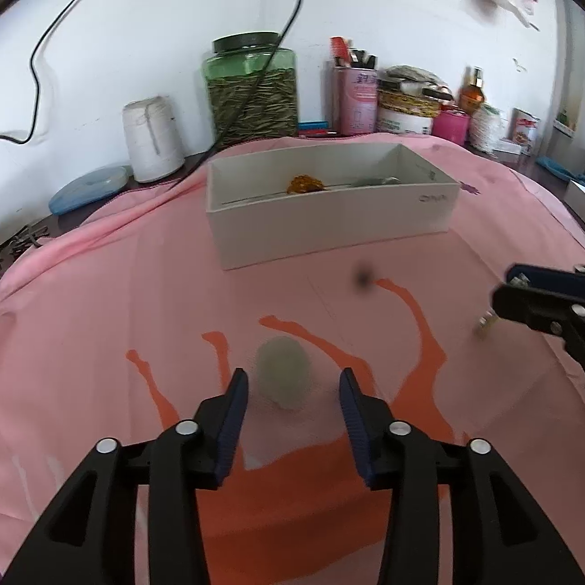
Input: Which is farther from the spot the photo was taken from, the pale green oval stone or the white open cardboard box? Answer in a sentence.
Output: My answer is the white open cardboard box.
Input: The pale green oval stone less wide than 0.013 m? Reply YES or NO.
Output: NO.
